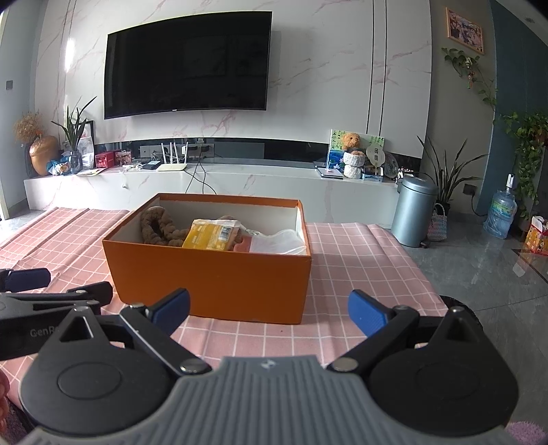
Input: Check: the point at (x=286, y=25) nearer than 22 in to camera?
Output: no
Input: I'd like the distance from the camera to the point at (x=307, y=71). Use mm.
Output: 1429 mm
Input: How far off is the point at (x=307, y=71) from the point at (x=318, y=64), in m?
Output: 0.090 m
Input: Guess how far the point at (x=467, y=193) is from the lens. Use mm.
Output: 1754 mm
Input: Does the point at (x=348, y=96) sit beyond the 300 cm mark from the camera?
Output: no
